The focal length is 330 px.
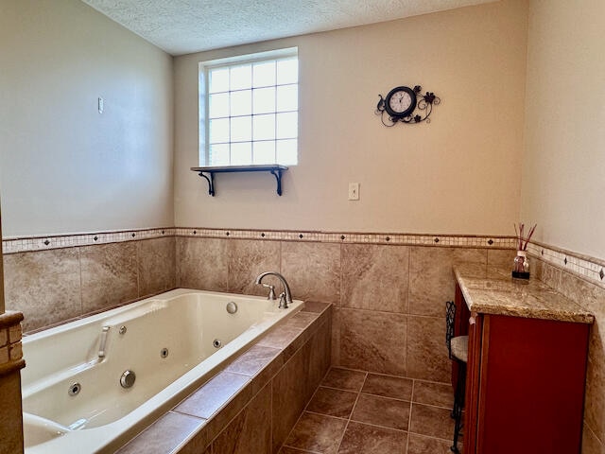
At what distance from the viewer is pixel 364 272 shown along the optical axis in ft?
7.53

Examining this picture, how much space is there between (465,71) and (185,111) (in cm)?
207

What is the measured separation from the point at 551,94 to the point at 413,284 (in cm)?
126

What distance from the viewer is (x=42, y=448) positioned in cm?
89

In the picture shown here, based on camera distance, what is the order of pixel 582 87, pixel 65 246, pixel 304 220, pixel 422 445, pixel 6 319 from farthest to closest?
pixel 304 220
pixel 65 246
pixel 422 445
pixel 582 87
pixel 6 319

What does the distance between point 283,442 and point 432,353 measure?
3.72 feet

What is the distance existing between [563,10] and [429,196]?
1.07 m

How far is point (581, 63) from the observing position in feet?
4.08

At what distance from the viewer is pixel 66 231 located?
1926 millimetres

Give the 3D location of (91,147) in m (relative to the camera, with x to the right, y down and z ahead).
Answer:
(-1.30, -0.49, 2.05)

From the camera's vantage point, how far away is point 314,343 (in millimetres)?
2012

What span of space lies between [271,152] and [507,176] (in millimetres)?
1595

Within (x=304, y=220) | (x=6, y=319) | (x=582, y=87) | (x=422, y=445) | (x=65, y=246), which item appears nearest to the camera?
(x=6, y=319)

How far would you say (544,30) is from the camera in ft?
5.47

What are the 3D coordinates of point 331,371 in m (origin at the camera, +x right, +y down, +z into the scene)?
(0.20, 1.01, 2.33)

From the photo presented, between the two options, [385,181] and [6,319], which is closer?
[6,319]

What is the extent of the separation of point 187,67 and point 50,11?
39.1 inches

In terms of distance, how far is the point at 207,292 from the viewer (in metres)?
2.51

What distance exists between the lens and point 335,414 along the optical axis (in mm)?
1833

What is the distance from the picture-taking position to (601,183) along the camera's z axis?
1076mm

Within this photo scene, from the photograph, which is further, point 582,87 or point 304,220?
point 304,220

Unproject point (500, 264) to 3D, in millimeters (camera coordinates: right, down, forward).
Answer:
(1208, 228, 2029)
